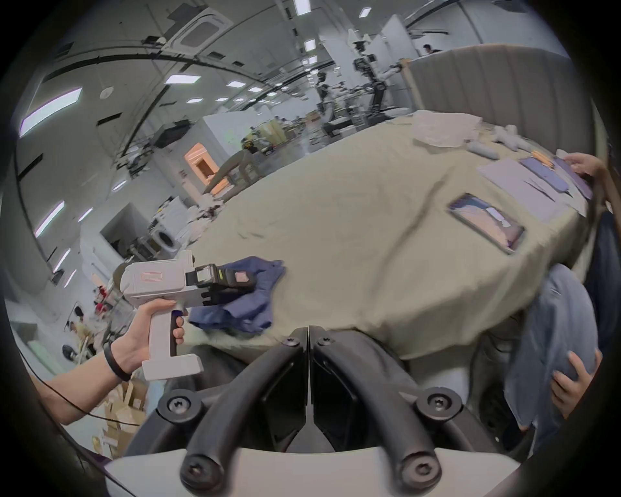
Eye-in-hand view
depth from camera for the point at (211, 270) 25.9 centimeters
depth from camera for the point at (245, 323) 29.2 centimeters
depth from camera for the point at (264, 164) 556.0 centimeters
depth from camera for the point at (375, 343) 22.1 centimeters
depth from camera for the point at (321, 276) 31.8 centimeters
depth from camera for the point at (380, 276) 26.0 centimeters
